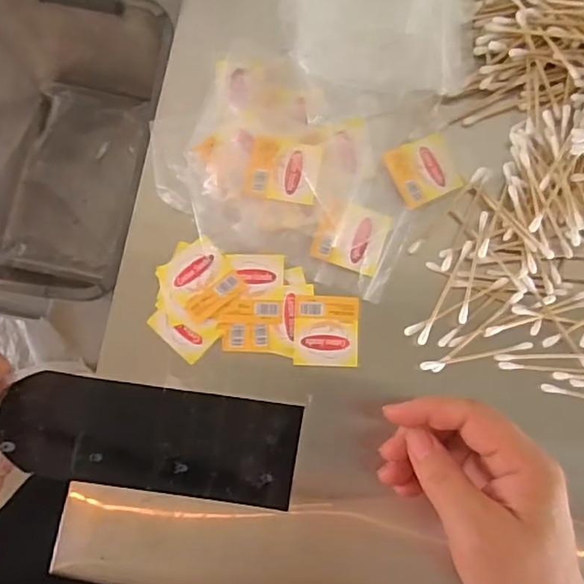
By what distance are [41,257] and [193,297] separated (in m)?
0.54

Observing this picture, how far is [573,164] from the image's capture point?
35.6 cm

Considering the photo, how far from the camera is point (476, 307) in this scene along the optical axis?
1.164ft

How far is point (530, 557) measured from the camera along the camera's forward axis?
24.9 centimetres

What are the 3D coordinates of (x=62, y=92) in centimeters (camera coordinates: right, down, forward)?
(-31.0, -27.0, 81.1)

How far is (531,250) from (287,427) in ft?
0.60

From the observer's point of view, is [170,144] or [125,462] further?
[170,144]

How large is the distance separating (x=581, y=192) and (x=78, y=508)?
361 mm

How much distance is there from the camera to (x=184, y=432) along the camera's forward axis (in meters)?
0.35

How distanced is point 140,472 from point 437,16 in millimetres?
333

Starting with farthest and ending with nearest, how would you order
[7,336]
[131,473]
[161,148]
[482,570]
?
[7,336]
[161,148]
[131,473]
[482,570]

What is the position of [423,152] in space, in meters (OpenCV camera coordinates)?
(0.083, -0.088, 0.367)

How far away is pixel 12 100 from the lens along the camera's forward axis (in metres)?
0.85

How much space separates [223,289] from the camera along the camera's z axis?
0.36 m

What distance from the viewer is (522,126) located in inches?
14.54

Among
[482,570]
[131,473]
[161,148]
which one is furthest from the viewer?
[161,148]

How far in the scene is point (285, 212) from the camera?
35.7 cm

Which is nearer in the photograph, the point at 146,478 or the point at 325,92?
the point at 146,478

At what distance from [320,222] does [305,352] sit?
7.9 centimetres

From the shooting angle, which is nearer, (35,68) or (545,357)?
(545,357)

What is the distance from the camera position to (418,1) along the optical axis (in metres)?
0.37

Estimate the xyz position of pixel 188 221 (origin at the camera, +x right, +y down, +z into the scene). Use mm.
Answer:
(-65, -44, 369)

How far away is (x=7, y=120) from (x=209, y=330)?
657 millimetres
